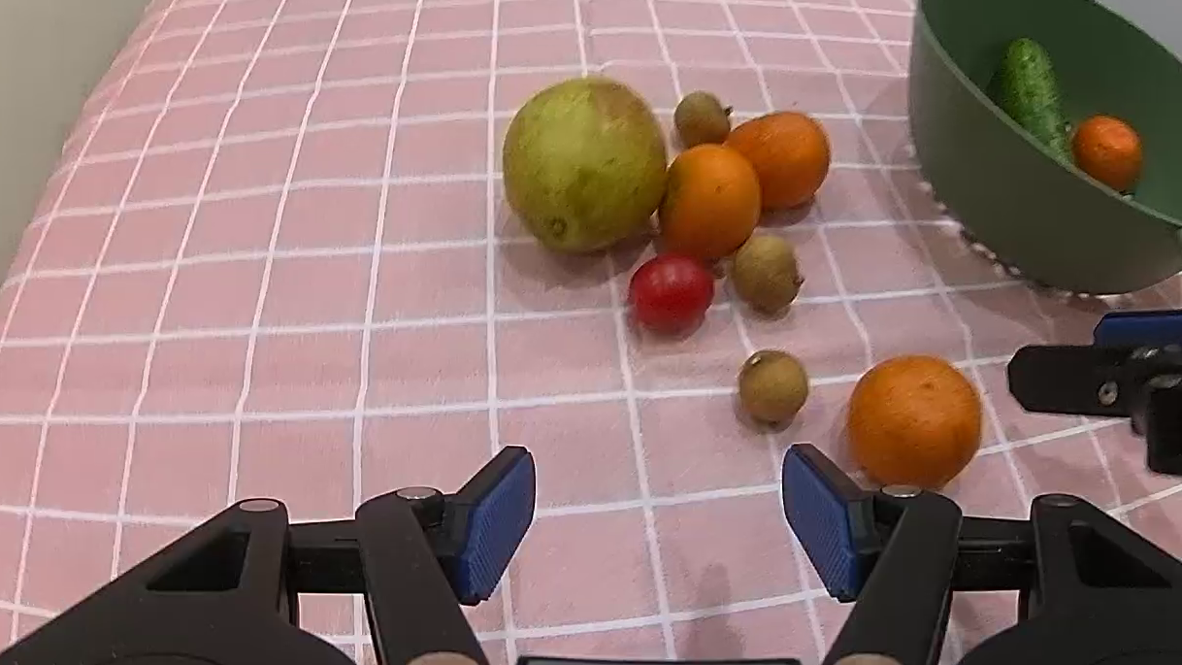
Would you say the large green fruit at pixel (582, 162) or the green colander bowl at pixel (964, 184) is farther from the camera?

The farther one is the green colander bowl.

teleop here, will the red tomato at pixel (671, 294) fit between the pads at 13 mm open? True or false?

False.

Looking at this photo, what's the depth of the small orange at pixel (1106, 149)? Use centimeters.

The depth is 33.2 cm.

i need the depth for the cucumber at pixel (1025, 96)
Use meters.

The camera is 0.333 m from the cucumber at pixel (1025, 96).

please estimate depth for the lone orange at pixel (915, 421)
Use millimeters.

Depth: 215 mm.

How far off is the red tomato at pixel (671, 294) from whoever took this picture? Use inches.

I'd estimate 10.0 in.

